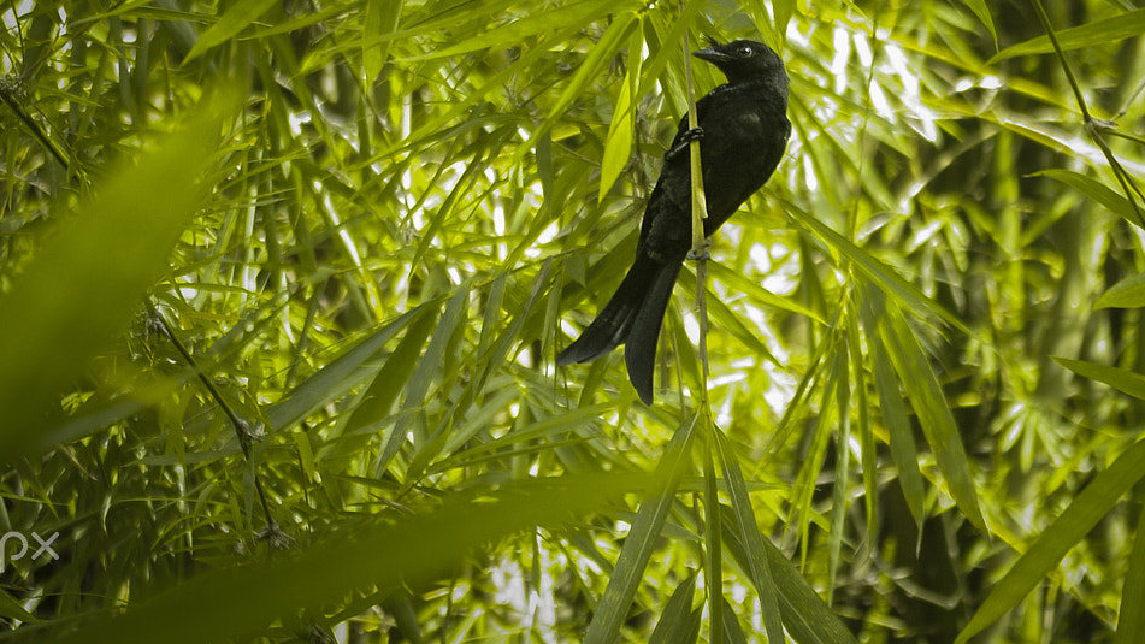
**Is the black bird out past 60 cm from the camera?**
Yes

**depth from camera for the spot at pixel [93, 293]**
32.1 cm

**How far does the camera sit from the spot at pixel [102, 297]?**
32.2 cm

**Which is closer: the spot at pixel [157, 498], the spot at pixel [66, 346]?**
The spot at pixel [66, 346]

